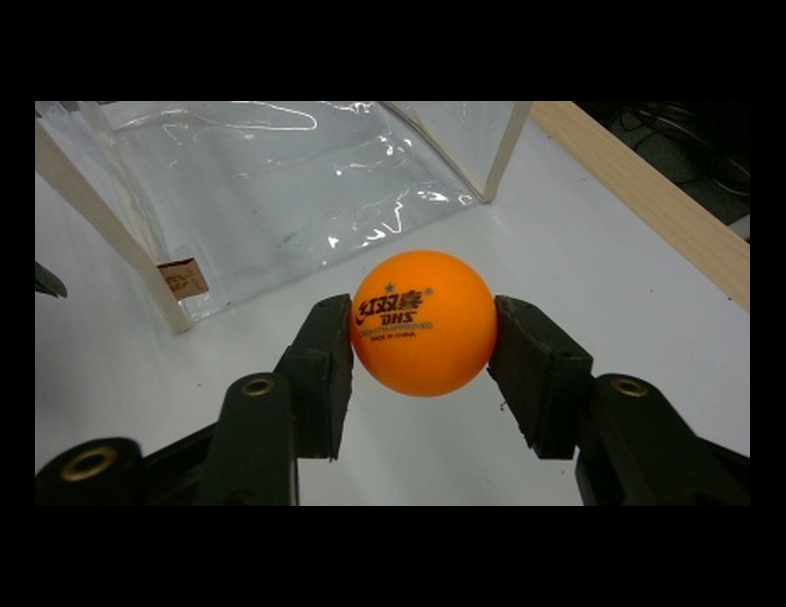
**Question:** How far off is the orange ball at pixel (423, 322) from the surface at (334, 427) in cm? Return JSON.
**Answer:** {"estimate_cm": 2.8}

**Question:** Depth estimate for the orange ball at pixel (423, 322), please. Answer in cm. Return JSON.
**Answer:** {"estimate_cm": 6.9}

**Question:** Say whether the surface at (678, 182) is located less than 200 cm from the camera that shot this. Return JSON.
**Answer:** {"estimate": true}

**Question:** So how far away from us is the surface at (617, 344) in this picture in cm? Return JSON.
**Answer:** {"estimate_cm": 24.5}

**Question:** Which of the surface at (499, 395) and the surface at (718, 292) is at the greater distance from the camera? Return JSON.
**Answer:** {"estimate": "surface at (718, 292)"}

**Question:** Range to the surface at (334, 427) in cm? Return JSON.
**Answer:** {"estimate_cm": 7.3}

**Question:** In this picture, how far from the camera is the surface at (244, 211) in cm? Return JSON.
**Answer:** {"estimate_cm": 27.4}

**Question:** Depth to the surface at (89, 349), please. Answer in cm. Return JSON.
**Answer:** {"estimate_cm": 21.5}

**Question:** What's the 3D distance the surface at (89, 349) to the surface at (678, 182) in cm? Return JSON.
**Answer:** {"estimate_cm": 166.3}

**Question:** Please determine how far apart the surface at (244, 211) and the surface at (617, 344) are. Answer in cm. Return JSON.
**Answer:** {"estimate_cm": 28.1}

